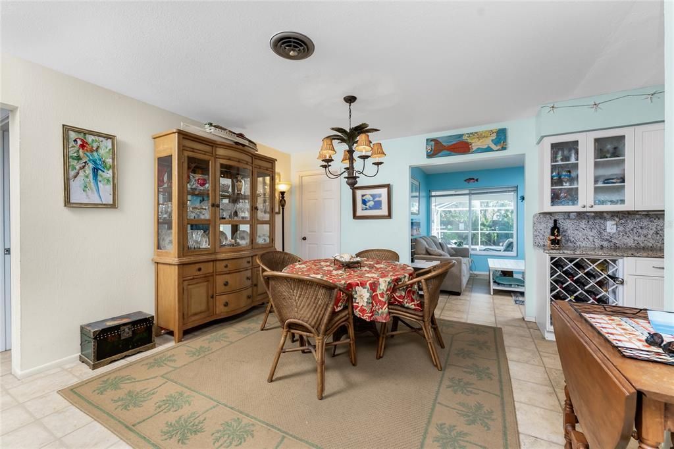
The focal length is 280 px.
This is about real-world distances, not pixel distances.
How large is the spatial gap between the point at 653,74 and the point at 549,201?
1.29m

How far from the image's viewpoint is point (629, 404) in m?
0.68

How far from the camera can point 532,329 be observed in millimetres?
3061

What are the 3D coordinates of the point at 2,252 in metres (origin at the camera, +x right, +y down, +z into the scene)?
(-3.07, 0.26, 2.56)

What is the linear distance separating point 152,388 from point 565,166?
431 centimetres

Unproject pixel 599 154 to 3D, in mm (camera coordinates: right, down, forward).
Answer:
(2714, -723, 2871)

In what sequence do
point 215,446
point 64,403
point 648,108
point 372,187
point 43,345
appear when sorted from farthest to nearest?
1. point 372,187
2. point 648,108
3. point 43,345
4. point 64,403
5. point 215,446

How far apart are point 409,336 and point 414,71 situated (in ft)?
8.14

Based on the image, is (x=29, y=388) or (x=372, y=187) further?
(x=372, y=187)

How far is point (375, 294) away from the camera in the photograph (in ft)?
6.80

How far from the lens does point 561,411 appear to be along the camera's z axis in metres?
1.71

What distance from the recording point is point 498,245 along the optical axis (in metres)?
6.60

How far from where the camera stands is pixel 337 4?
1.60m

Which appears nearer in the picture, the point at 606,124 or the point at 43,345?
the point at 43,345

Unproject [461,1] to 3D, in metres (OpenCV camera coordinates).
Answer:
(0.71, -1.27, 1.59)

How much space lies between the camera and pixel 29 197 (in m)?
2.13

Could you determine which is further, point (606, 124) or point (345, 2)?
point (606, 124)

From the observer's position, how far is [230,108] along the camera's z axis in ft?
10.0

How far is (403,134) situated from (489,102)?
4.07ft

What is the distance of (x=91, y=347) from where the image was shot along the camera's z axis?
2252mm

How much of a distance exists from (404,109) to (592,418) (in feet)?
9.50

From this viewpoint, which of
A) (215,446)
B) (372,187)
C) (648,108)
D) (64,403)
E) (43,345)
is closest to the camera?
(215,446)

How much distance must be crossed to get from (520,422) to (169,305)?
9.85 feet
